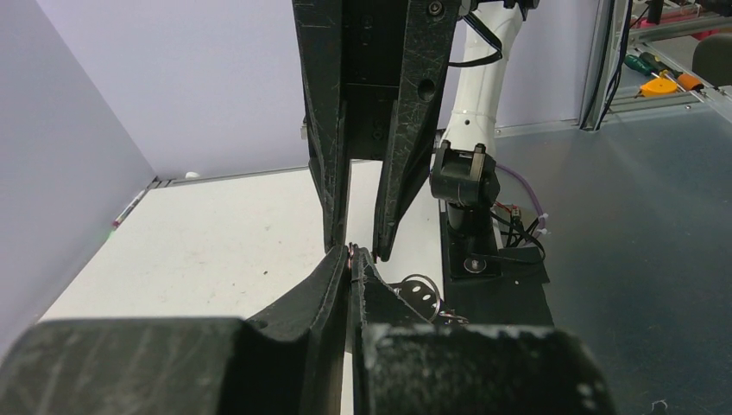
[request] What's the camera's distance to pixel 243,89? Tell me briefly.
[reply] Pixel 243,89 sits 80.7 centimeters from the camera.
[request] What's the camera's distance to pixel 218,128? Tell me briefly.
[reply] Pixel 218,128 sits 87.9 centimeters from the camera.
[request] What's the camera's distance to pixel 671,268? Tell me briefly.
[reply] Pixel 671,268 sits 46.6 centimeters from the camera.
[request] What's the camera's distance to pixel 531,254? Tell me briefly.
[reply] Pixel 531,254 sits 52.1 centimeters from the camera.
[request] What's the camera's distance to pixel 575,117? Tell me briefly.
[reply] Pixel 575,117 sits 74.9 centimeters from the camera.
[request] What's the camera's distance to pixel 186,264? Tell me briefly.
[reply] Pixel 186,264 sits 68.1 centimeters from the camera.
